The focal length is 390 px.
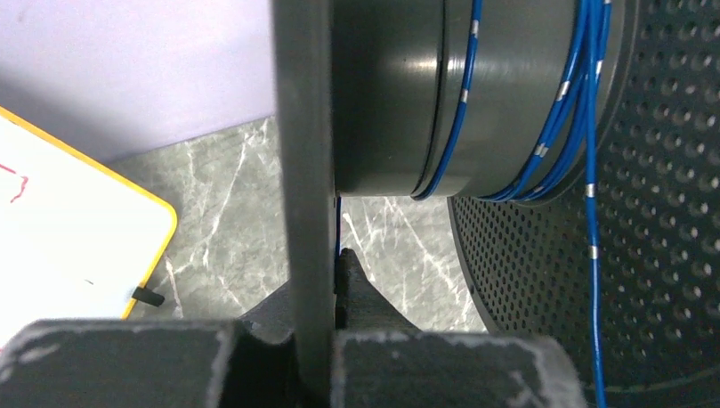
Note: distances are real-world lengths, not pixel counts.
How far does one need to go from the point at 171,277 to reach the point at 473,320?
0.372 metres

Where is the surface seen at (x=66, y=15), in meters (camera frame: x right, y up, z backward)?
(-0.226, 0.145, -0.289)

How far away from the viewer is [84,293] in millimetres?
364

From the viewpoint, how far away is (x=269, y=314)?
8.2cm

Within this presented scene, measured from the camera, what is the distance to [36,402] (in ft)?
0.097

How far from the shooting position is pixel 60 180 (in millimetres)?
331

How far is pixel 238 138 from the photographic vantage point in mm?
502

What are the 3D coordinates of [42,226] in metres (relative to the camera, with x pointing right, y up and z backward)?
(-0.277, -0.020, -0.325)

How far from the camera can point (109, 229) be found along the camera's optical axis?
0.374 metres

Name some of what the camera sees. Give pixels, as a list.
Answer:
- cables (584, 55)

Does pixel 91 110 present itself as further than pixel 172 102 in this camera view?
No

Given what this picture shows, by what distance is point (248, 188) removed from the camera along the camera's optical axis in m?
0.487

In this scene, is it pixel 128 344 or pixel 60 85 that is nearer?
pixel 128 344

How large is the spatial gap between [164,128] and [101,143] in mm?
71

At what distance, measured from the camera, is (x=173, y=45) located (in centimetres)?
35.7

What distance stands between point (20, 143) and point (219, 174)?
206mm

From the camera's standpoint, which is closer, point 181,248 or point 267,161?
point 181,248

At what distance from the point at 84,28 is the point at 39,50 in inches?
1.69
